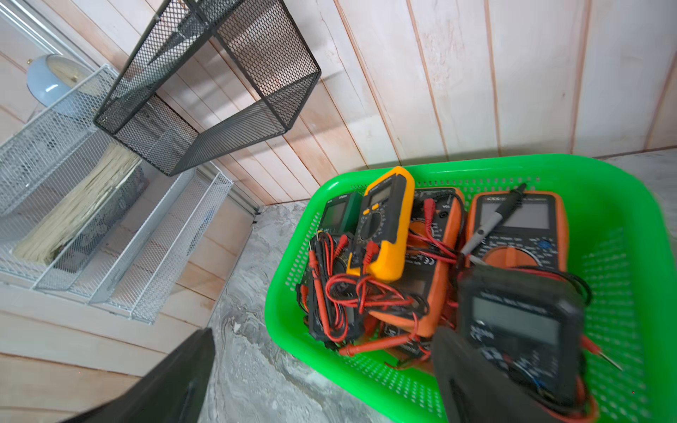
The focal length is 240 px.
Estimate the distance from the fingertips to the bright green perforated plastic basket at (475, 164). Answer in cm.
About 28.3 centimeters
How far is the grey display at (520, 329) from my fingertips? Answer in cm.
About 14.6 centimeters
